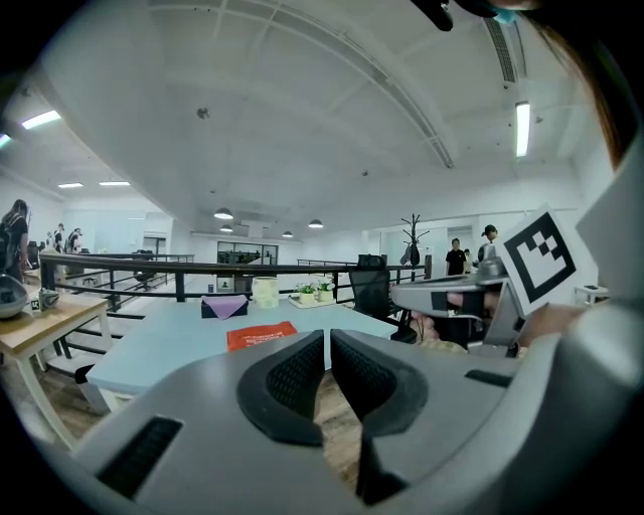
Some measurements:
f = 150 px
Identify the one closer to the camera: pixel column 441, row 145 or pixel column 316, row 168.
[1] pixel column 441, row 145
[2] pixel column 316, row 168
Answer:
1
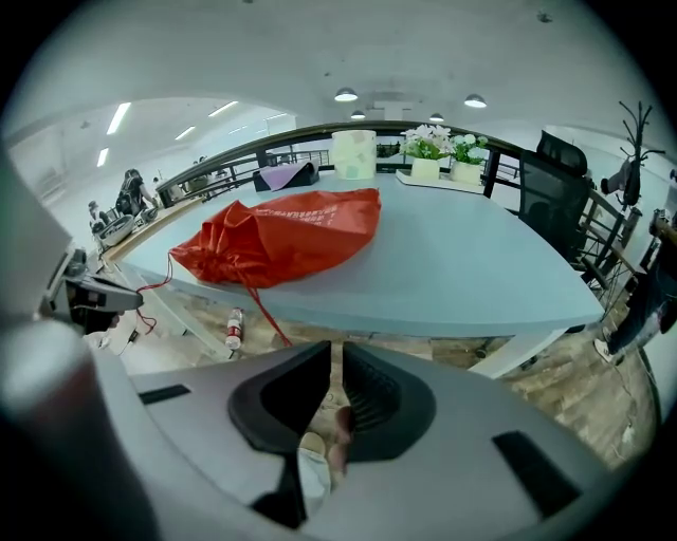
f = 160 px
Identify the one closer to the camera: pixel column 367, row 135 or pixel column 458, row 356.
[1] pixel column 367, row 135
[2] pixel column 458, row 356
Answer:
1
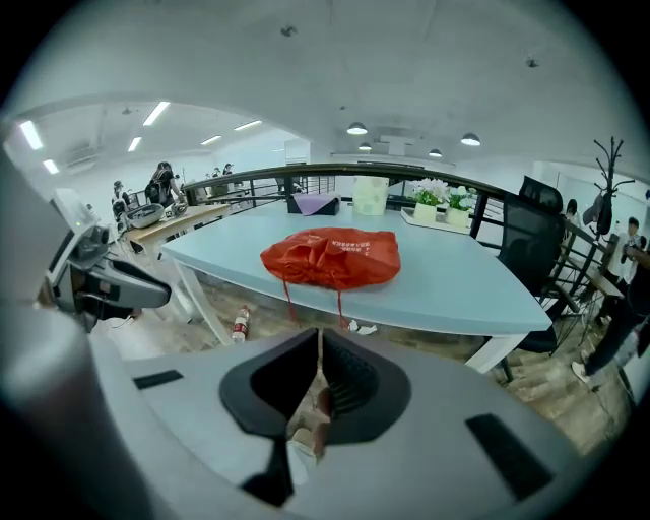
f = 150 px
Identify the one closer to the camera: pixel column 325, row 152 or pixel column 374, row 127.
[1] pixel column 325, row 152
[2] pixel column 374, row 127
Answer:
2
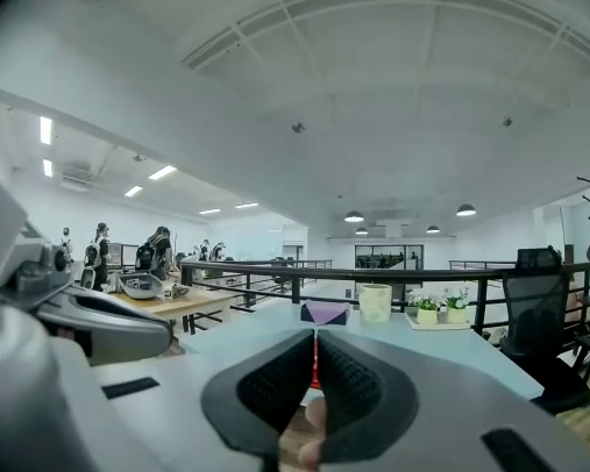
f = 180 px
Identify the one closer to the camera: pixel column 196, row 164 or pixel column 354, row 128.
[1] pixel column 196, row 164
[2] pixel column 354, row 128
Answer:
1
